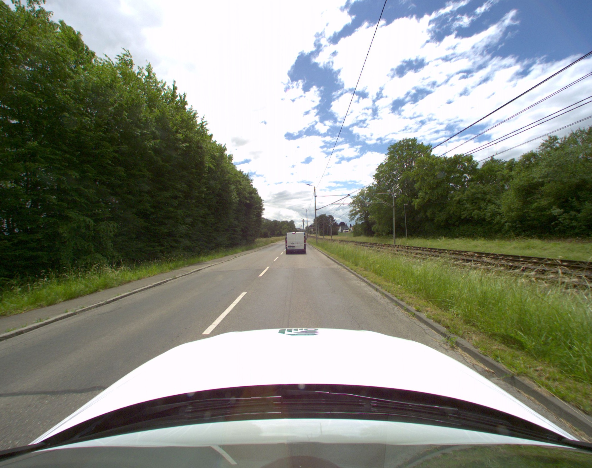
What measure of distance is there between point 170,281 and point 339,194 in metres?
29.2

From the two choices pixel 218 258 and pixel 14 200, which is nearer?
pixel 14 200

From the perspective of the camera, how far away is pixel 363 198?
253 feet

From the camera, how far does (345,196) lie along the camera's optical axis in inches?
1380

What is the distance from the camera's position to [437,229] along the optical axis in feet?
119

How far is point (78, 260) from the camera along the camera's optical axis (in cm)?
1073

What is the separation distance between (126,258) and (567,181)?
31.7m

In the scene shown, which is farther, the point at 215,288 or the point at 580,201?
the point at 580,201

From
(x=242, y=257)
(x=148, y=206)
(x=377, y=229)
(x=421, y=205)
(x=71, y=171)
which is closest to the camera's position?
(x=71, y=171)

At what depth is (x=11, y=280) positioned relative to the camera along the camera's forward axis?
8215 mm

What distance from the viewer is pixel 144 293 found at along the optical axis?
7.38m

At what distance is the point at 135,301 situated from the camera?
6340mm

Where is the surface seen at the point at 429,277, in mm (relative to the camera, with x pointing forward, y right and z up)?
(5476, 2992, -963)

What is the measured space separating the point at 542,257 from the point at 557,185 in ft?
79.2

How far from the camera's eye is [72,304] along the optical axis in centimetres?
630

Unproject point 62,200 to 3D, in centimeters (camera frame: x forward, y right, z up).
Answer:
(1088, -1043, 147)

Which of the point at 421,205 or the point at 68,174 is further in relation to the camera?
the point at 421,205

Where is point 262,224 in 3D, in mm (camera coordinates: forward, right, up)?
(54978, -7557, 2112)

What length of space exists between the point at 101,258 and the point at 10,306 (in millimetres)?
5858

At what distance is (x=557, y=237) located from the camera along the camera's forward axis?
20.8 metres

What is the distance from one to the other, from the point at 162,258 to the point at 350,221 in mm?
67707

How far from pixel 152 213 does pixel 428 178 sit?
108 feet

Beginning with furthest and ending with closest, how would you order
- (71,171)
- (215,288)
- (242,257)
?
(242,257) > (71,171) > (215,288)
